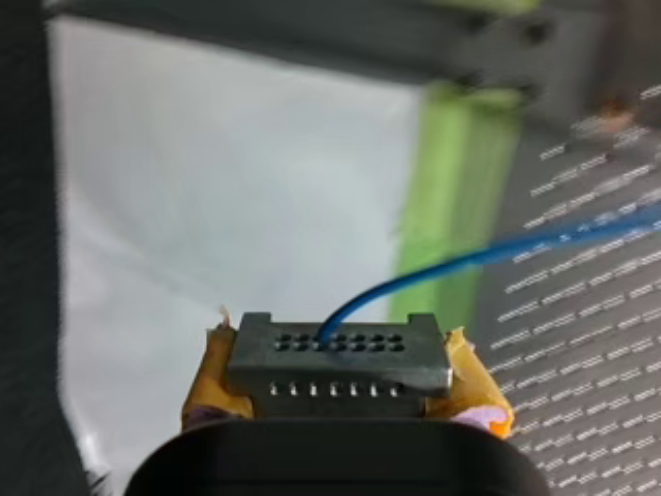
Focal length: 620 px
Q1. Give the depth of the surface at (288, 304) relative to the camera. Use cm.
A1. The surface at (288, 304) is at a depth of 43.6 centimetres.

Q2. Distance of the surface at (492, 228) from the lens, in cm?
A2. The camera sees the surface at (492, 228) at a depth of 34.8 centimetres.

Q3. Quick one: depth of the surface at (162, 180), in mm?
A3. Looking through the camera, the surface at (162, 180) is about 452 millimetres away.

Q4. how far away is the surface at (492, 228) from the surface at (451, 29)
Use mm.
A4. The straight-line distance between the surface at (451, 29) and the surface at (492, 228) is 108 millimetres.

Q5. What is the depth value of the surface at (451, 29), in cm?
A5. The camera is separated from the surface at (451, 29) by 32.3 centimetres.

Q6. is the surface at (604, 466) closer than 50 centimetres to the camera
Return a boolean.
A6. True

